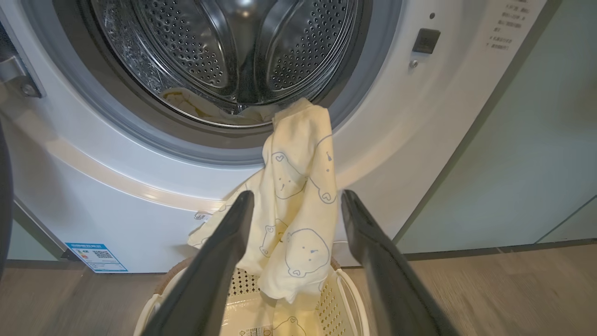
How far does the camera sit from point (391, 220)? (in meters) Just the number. 0.397
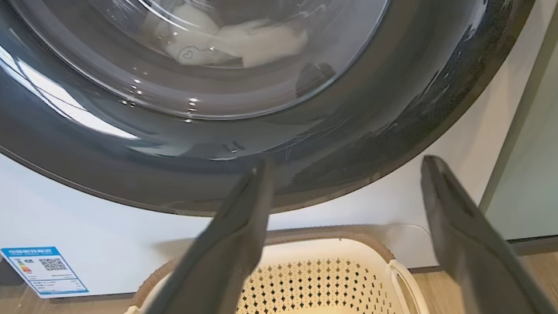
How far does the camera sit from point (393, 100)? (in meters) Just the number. 0.310
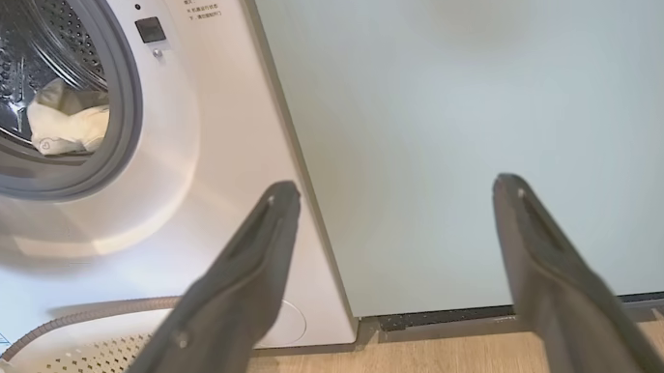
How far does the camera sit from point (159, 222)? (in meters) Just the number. 0.583
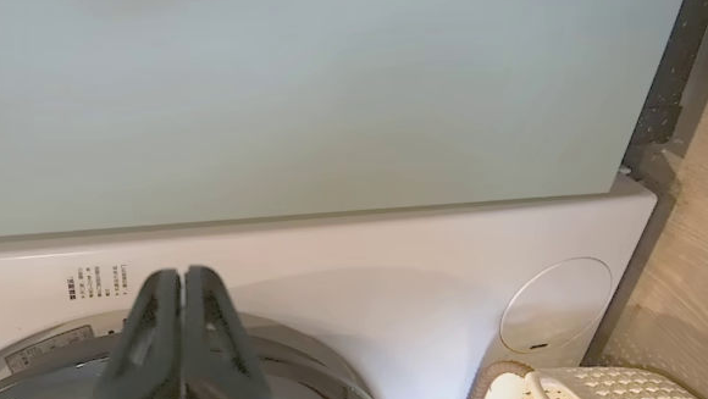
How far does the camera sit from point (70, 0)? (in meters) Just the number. 0.325
